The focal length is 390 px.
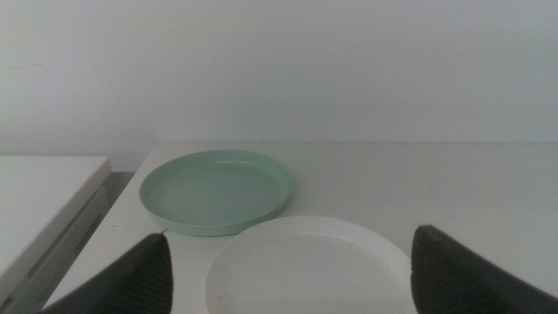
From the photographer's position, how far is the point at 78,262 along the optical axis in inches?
15.06

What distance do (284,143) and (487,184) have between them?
0.974 ft

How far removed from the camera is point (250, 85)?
60.6 cm

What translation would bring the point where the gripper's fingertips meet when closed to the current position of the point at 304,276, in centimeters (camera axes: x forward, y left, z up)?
(24.2, -1.6, -7.8)

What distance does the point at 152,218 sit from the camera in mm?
423

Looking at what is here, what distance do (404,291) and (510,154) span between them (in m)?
0.36

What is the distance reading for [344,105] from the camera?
2.071 ft

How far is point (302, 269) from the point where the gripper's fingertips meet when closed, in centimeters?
26.0

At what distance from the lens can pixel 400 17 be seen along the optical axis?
1.863 feet

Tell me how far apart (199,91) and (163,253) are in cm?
52.5

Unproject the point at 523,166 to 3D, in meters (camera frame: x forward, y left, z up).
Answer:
(0.558, -0.338, -0.010)

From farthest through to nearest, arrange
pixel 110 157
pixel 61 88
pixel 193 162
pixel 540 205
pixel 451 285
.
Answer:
pixel 110 157
pixel 61 88
pixel 193 162
pixel 540 205
pixel 451 285

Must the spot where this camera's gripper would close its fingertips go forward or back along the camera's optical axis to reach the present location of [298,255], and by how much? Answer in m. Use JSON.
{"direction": "forward", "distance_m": 0.265}

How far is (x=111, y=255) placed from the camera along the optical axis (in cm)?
39.1

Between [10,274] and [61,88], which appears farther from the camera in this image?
[61,88]

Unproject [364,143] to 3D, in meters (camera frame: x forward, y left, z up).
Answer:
(0.638, -0.132, 0.025)

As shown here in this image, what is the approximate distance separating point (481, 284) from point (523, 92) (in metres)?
0.65

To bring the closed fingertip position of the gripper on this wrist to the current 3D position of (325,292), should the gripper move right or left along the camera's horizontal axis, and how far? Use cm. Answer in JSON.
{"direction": "right", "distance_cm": 3.3}

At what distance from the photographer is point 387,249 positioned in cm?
38.9

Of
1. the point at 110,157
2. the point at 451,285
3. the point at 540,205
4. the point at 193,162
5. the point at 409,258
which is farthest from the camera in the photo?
the point at 110,157

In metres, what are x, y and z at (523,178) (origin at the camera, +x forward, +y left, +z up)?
(0.529, -0.320, -0.026)

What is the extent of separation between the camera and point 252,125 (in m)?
0.64

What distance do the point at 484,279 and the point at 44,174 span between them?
59.6 centimetres

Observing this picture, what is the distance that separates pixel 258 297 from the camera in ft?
1.10

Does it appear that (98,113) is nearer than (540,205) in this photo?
No

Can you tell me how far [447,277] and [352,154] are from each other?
0.51 meters

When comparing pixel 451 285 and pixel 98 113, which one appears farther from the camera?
pixel 98 113
